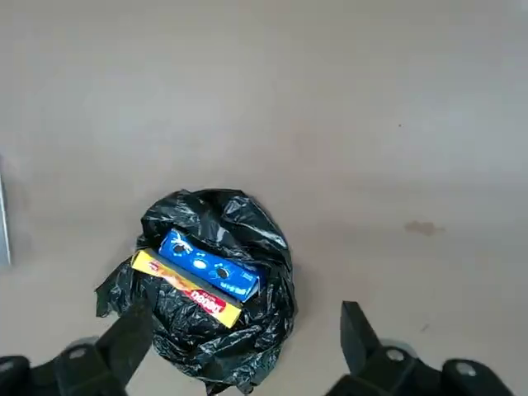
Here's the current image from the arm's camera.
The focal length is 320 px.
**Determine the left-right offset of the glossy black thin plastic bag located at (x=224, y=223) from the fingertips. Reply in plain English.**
Roughly 6.5 centimeters to the left for the glossy black thin plastic bag.

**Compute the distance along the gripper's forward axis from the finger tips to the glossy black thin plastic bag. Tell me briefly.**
37.1 centimeters in the pointing direction.

